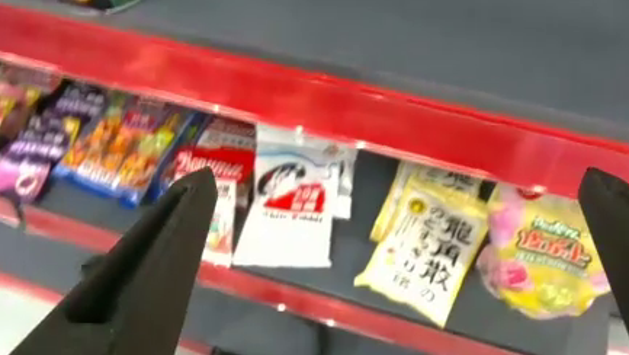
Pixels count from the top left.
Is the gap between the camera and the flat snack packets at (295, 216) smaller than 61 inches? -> yes
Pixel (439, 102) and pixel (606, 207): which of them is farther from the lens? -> pixel (439, 102)
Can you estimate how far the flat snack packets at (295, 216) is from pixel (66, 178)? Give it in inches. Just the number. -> 14.9
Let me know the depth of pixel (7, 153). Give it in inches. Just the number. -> 32.4
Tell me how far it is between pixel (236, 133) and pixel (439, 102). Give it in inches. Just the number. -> 21.3
